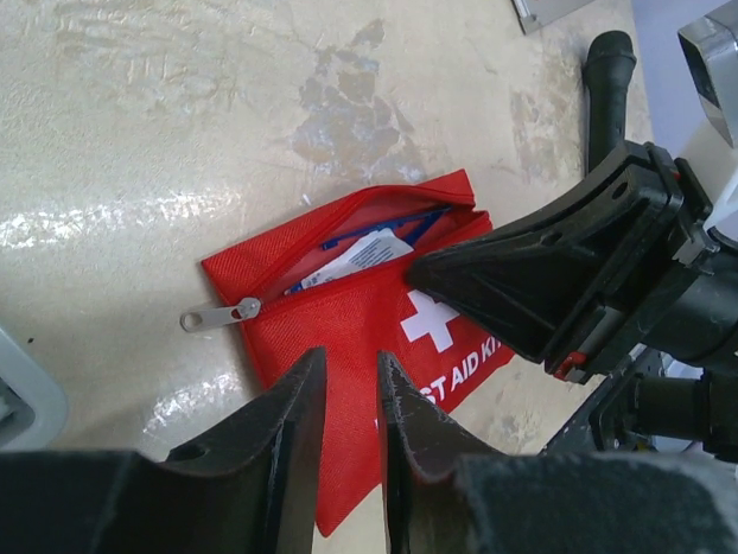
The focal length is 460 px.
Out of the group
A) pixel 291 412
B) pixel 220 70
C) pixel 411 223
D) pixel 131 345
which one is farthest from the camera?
pixel 411 223

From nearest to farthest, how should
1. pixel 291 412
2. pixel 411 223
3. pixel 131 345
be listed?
1. pixel 291 412
2. pixel 131 345
3. pixel 411 223

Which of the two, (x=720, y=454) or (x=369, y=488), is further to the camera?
(x=720, y=454)

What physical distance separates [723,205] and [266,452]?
0.602 ft

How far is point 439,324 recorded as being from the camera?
24.1 cm

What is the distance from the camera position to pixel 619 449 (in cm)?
45.4

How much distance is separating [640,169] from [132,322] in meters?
0.207

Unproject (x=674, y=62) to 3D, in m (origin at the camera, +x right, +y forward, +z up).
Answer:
(0.422, 0.629, 0.297)

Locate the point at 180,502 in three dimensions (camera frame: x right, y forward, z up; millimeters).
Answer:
(-19, 45, -22)

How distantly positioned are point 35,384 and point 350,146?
189 mm

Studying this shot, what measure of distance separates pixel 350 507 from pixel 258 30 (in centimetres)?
23.6

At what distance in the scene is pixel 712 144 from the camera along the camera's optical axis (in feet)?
0.590

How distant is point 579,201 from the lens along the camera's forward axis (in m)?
0.207

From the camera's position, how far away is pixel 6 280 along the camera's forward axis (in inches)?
6.13

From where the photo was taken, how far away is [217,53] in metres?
0.213

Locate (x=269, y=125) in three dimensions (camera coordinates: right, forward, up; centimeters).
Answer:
(-4.9, 22.9, 7.5)

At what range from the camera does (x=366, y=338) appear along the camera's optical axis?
21.7 centimetres

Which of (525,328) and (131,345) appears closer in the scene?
(131,345)

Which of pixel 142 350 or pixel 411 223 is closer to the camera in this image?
pixel 142 350

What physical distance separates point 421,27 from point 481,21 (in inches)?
3.19

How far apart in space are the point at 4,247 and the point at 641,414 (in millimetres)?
537

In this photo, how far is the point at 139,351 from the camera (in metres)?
0.182

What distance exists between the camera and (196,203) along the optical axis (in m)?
0.201
